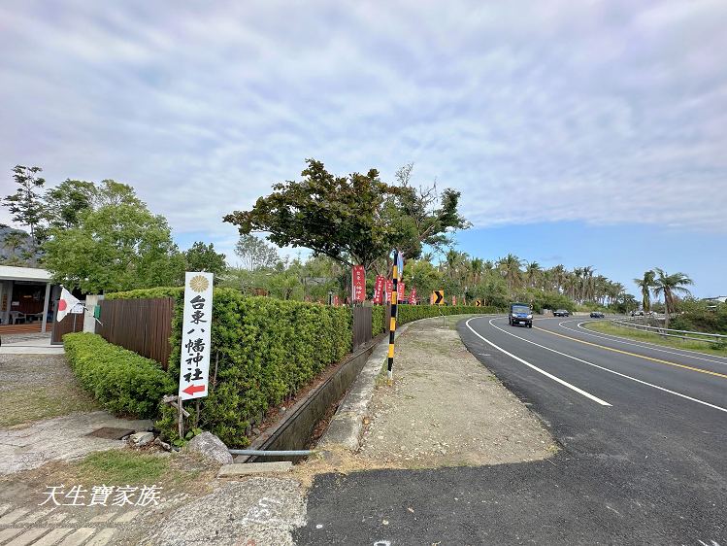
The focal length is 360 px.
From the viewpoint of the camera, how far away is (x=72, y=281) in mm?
16546

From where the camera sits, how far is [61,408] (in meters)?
5.50

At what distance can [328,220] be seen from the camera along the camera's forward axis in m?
13.5

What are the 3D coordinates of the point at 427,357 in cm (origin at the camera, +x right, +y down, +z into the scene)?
(200, 262, 1115)

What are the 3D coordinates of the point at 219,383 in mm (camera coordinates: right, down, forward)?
(-1644, 1262, 4092)

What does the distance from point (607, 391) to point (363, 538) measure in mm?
7039

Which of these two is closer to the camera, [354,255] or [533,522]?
[533,522]

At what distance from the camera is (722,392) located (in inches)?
297

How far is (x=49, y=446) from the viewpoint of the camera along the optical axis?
156 inches

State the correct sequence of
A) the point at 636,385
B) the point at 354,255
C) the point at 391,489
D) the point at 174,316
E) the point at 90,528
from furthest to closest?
the point at 354,255 > the point at 636,385 > the point at 174,316 > the point at 391,489 > the point at 90,528

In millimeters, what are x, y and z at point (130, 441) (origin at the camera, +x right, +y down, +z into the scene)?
(-2633, 1905, 4039)

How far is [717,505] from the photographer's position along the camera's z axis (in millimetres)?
3081

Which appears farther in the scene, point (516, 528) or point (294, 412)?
point (294, 412)

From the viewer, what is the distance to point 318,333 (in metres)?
7.97

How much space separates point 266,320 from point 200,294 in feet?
4.09

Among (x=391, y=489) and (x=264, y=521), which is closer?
(x=264, y=521)

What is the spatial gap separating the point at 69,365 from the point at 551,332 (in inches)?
1001

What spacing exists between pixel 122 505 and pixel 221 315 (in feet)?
6.20

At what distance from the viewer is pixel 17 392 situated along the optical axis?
633 centimetres

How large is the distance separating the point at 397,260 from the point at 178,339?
507cm

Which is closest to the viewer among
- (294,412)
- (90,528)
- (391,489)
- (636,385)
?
(90,528)

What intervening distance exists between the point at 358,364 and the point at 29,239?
40631 millimetres

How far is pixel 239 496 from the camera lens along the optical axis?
288 cm
